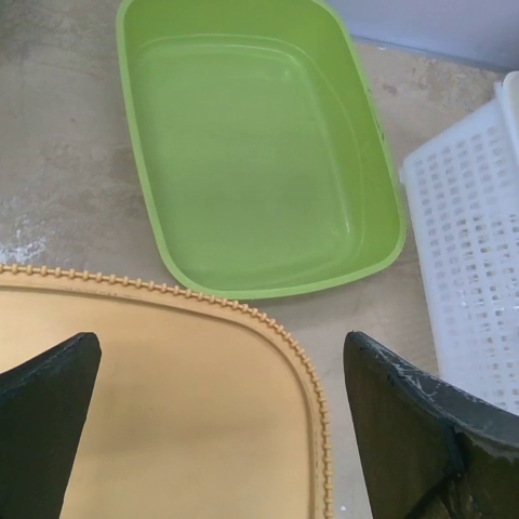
Camera view: the green tub at 273,199 left or right of the gripper?
Right
How far does the hand need to go straight ahead to be even with the green tub at 273,199?
0.349 meters
